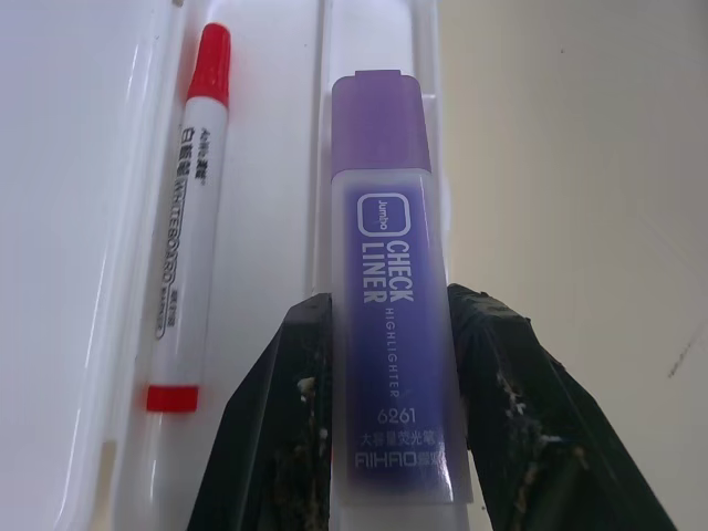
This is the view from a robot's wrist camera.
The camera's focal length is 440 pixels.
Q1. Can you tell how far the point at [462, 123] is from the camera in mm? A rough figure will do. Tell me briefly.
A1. About 175 millimetres from the camera.

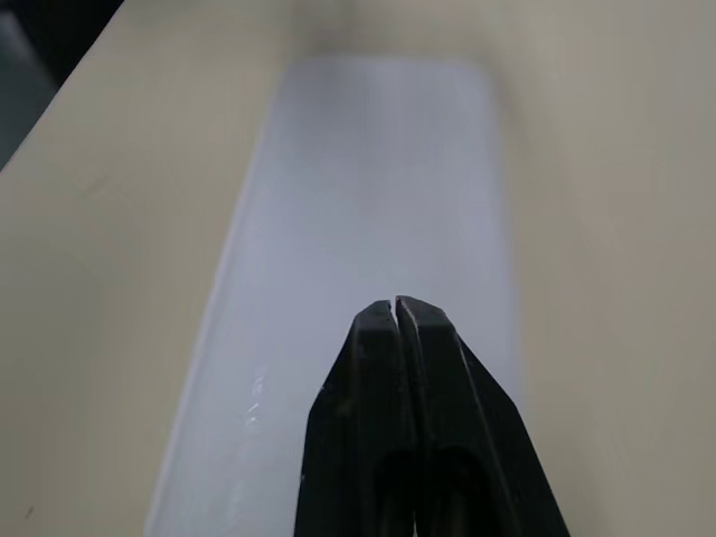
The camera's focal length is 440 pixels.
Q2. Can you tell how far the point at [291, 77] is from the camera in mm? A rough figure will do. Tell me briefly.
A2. About 235 millimetres from the camera.

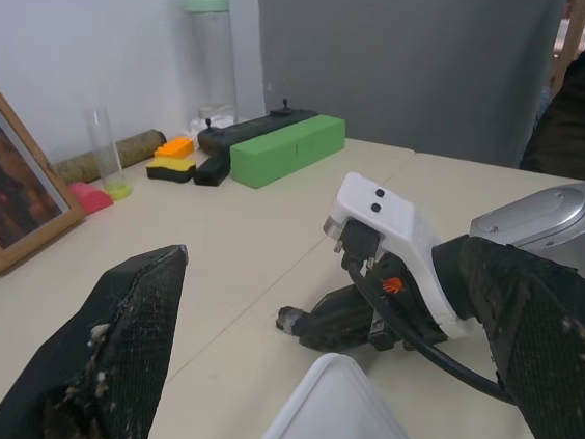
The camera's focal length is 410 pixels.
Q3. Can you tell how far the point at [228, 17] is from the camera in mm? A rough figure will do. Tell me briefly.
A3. About 760 millimetres from the camera.

